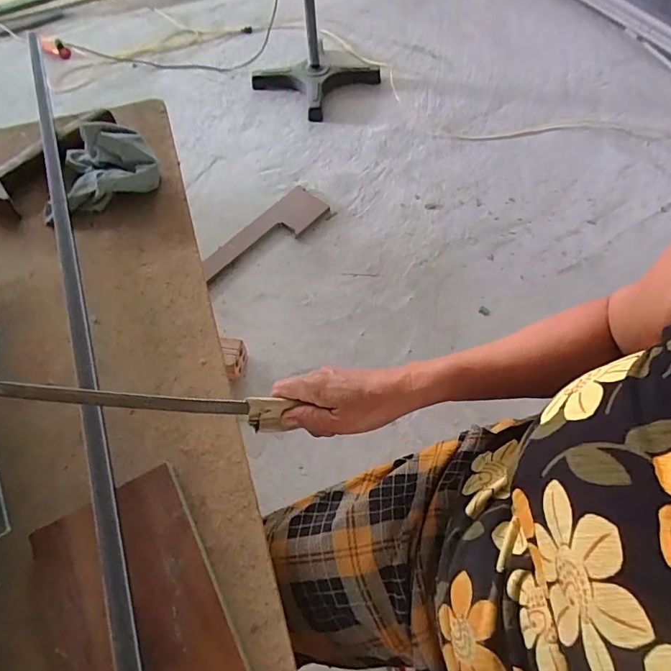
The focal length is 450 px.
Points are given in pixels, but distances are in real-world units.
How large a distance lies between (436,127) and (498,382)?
1390 mm

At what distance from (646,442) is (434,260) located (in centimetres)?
109.1

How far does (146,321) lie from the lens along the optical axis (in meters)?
0.526

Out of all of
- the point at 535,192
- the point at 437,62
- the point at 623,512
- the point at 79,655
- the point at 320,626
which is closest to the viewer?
the point at 623,512

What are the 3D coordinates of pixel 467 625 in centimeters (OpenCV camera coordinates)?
(9.0, 19.8, 30.6)

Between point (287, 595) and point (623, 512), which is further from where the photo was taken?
point (287, 595)

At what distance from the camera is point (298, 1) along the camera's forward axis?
180.9cm

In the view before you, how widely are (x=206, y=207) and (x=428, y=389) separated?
1162 millimetres

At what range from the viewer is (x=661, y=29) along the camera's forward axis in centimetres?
158.6

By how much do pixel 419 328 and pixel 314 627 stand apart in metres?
0.829

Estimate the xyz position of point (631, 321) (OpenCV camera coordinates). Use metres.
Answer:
(0.210, -0.010, 0.317)

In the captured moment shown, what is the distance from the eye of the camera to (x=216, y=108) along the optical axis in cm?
157.2

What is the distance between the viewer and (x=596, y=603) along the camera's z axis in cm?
21.0

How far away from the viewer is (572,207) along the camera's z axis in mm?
1340

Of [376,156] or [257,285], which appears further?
[376,156]

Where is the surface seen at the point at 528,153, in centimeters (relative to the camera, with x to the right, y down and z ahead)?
(62.5, -58.8, 144.2)

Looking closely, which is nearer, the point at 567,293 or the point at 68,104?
the point at 567,293

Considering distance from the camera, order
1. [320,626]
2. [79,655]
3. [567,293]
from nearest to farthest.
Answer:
[79,655] < [320,626] < [567,293]

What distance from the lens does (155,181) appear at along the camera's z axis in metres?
0.628

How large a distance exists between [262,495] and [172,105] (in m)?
1.319

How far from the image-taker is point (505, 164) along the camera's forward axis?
1.422m

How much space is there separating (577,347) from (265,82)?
159.0cm

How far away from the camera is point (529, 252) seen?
1263 mm
